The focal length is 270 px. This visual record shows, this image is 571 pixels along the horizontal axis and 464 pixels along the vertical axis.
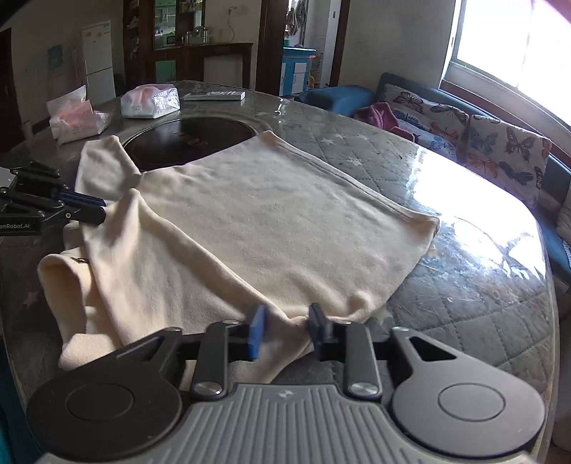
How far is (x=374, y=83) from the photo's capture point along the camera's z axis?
1620mm

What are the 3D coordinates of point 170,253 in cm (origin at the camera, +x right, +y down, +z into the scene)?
(-9.3, 0.5, 20.1)

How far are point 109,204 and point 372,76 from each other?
2.004 metres

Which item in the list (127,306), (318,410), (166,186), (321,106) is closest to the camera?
(318,410)

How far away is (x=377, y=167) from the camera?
0.370 metres

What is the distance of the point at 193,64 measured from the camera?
1684 millimetres

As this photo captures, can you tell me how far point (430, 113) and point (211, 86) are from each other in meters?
1.350

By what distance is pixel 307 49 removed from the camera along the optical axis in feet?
8.694

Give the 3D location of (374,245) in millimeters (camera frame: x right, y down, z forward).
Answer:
(83, -1, 240)

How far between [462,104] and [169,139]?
1784mm

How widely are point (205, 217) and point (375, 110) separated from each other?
145.6 centimetres

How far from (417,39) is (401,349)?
207.5 centimetres

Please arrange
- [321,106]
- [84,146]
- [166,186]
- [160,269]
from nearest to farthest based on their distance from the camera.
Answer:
[160,269] < [166,186] < [84,146] < [321,106]

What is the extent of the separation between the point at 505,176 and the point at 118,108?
75.63 inches

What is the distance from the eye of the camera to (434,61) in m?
1.279

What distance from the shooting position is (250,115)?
49.5 centimetres

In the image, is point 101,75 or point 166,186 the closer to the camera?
point 166,186

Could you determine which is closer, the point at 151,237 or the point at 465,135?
the point at 151,237

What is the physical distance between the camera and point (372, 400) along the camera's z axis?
5.3 centimetres

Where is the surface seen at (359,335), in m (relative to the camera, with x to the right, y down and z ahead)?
(0.025, 0.030, 0.086)

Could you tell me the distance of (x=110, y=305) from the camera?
14.8cm

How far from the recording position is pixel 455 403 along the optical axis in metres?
0.043

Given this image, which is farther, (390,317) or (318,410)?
(390,317)
